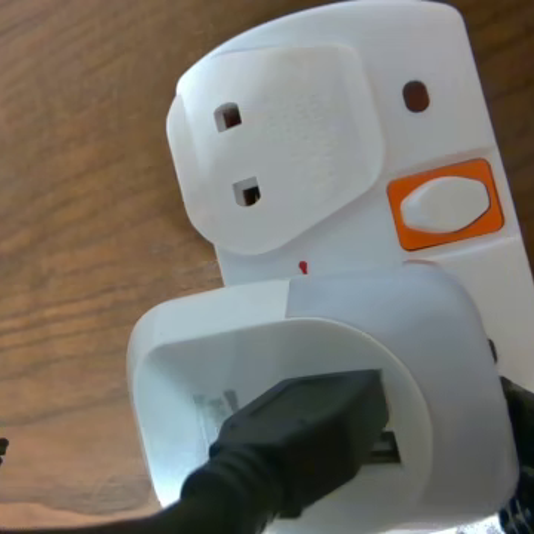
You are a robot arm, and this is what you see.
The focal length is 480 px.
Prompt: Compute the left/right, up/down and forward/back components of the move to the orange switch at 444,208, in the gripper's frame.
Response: right by 5 centimeters, up by 4 centimeters and forward by 3 centimeters

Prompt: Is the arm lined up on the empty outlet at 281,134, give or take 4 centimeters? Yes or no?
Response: no

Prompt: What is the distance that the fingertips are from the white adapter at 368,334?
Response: 4 centimeters

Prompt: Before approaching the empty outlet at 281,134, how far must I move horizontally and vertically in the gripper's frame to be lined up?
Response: right by 1 centimeter and up by 5 centimeters

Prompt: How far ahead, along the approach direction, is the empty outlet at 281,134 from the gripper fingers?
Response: 4 centimeters

